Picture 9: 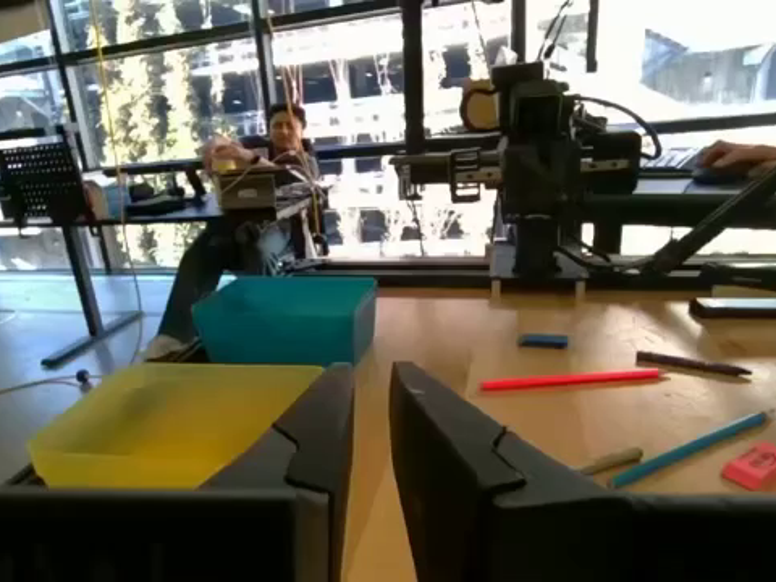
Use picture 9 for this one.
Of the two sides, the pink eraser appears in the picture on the right.
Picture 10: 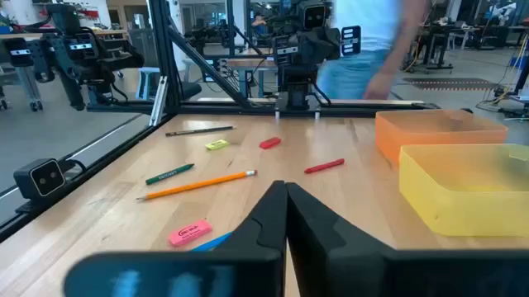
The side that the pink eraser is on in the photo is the left.
